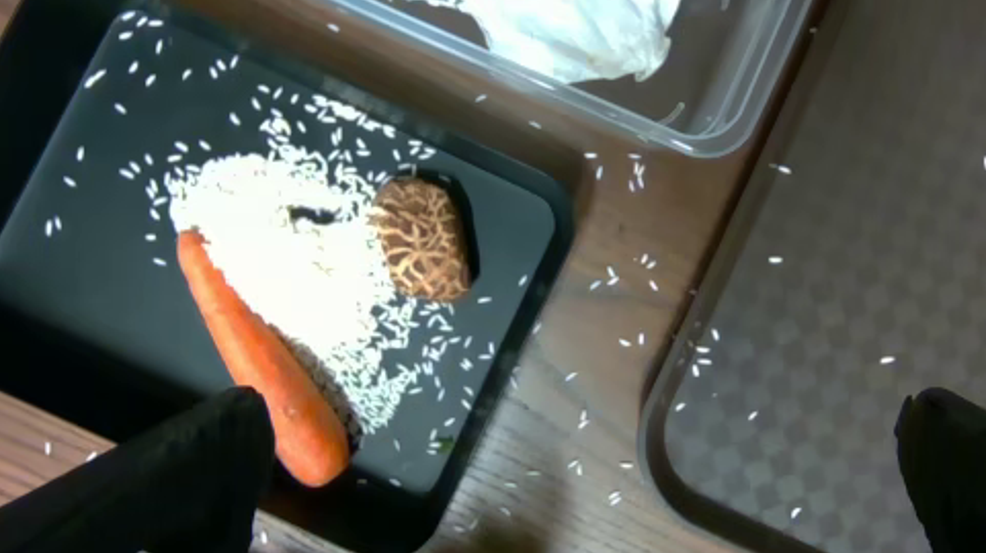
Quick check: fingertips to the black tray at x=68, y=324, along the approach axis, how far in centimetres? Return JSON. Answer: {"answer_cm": 19.4}
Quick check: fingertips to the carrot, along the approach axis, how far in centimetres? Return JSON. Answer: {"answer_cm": 17.3}
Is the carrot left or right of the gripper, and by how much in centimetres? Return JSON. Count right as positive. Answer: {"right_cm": -15.5}
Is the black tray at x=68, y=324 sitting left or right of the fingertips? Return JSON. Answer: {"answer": "left"}
